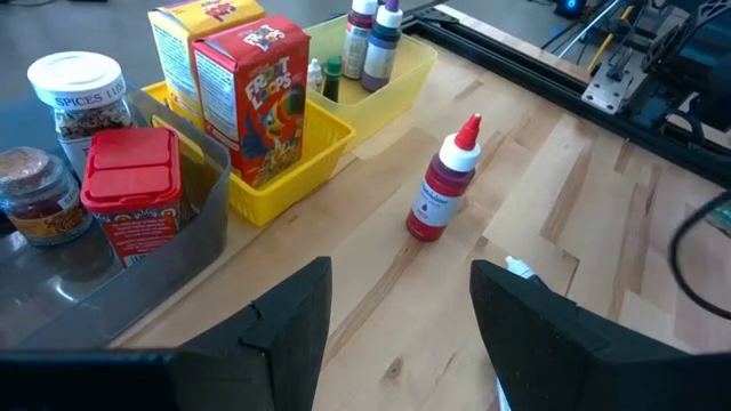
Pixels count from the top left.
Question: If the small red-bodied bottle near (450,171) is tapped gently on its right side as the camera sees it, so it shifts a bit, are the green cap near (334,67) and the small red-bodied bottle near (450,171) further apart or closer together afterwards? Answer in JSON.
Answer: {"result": "closer together"}

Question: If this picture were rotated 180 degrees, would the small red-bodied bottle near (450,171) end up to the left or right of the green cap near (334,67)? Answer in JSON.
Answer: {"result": "left"}

